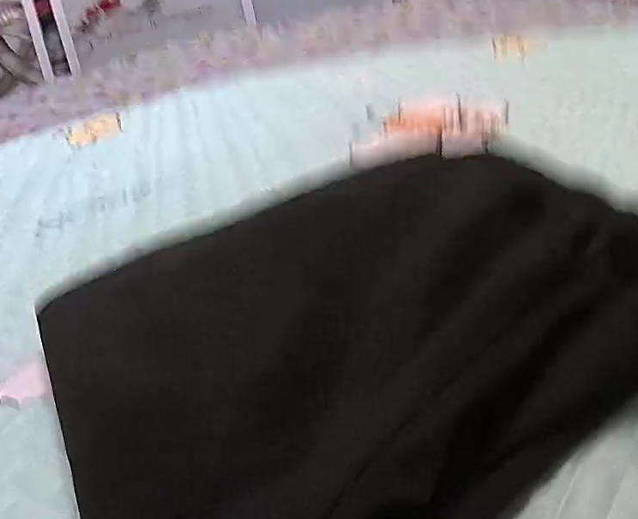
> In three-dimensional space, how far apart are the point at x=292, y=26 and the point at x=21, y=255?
103.0 cm
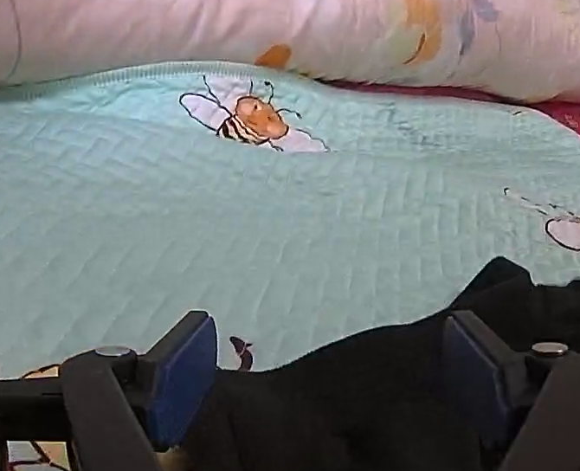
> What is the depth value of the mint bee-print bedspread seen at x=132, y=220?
36.6 cm
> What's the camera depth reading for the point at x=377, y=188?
49.7 cm
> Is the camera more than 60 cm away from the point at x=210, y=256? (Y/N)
N
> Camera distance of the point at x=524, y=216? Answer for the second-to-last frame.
26.6 cm
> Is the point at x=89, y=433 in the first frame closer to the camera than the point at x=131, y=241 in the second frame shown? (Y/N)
Y
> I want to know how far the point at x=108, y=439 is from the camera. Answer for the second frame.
7.8 cm
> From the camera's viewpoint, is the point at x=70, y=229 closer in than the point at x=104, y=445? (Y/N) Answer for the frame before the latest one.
N
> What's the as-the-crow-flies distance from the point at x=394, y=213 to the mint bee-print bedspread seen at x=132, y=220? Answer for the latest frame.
19.8 cm
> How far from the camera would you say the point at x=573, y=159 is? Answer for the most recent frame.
78.9 cm
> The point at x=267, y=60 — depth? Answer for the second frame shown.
56.2 cm
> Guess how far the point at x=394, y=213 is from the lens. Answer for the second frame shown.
47.1 cm
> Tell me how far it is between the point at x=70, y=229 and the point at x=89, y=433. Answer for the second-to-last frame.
29.6 cm
